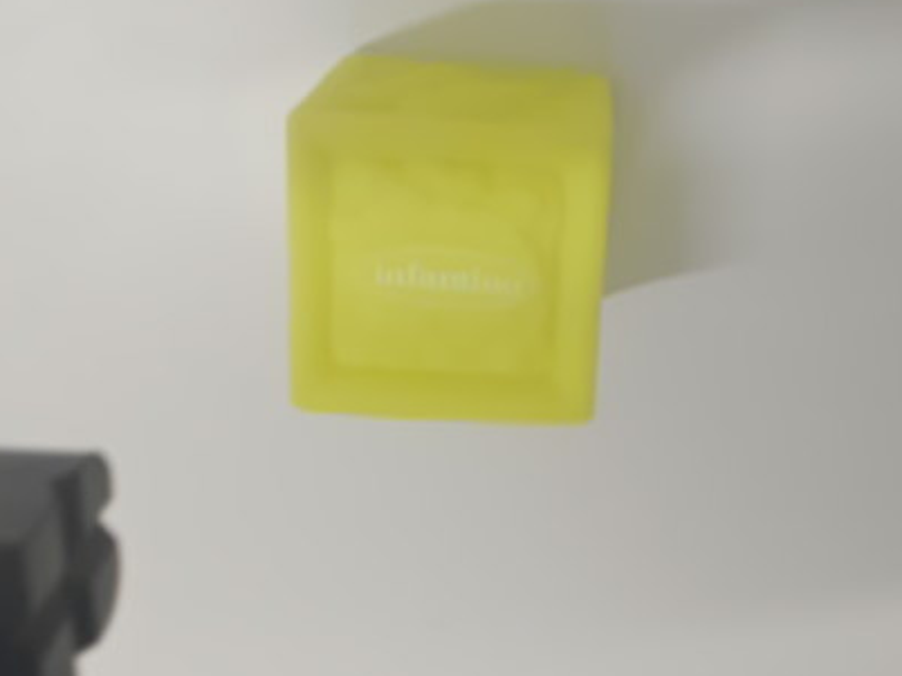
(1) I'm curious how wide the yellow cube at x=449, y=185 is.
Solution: 5.4 centimetres.
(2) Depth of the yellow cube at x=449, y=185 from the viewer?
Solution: 19.2 centimetres.
